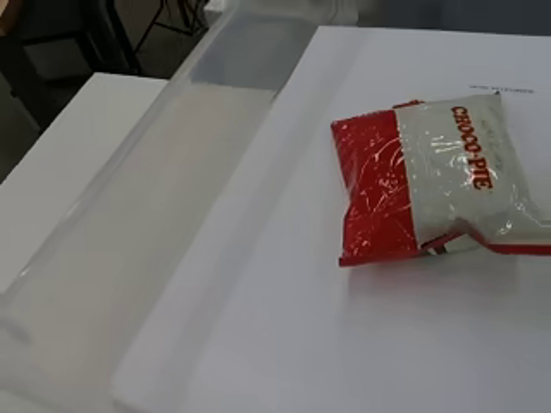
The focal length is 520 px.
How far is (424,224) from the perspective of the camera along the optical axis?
22.3 cm

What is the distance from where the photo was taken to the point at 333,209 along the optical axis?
0.264m

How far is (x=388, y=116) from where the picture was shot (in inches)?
10.42

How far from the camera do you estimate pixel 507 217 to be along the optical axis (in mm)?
218

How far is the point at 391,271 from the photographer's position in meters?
0.238

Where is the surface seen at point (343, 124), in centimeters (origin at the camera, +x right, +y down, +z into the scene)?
(3.5, -4.4, 28.0)

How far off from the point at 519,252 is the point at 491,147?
5.0 cm

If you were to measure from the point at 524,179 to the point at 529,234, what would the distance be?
0.096 feet

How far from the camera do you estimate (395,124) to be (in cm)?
25.8

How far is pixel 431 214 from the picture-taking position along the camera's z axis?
0.733ft

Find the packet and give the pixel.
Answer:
[436, 181]

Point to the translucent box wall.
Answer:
[147, 224]

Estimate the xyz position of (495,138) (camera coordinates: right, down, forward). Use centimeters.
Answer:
(10.0, -3.2, 24.3)

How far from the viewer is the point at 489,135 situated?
0.800 feet
